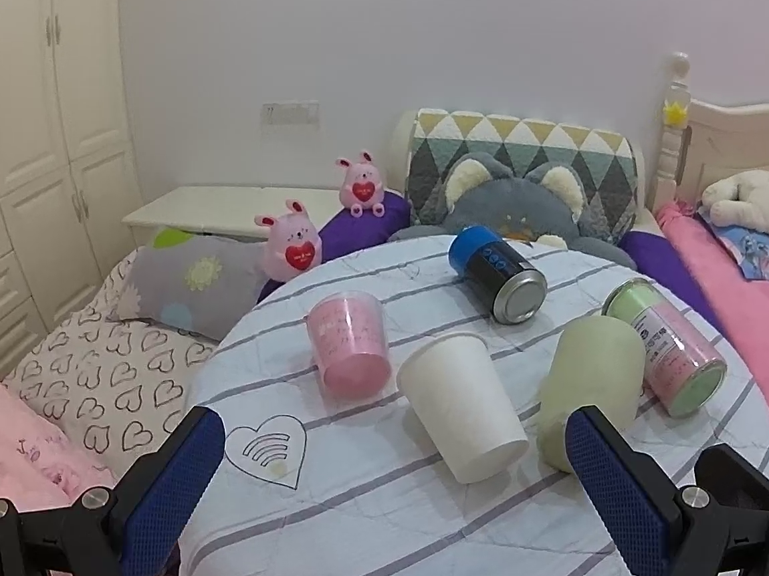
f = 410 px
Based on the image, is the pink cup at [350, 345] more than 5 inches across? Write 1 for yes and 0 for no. 0
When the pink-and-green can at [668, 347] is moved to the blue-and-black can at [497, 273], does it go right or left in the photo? left
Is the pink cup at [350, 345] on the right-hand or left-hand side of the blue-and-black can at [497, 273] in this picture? left
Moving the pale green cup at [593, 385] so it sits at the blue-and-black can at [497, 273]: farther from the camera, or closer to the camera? farther
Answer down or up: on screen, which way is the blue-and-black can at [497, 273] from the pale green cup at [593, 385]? up
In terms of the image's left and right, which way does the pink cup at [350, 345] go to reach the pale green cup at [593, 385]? right
